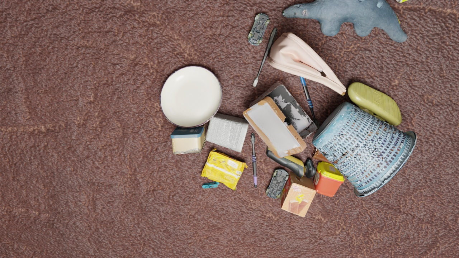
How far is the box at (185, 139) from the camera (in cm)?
96.6
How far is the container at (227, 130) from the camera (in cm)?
100.1
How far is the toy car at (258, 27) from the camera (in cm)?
94.8
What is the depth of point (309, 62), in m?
0.846
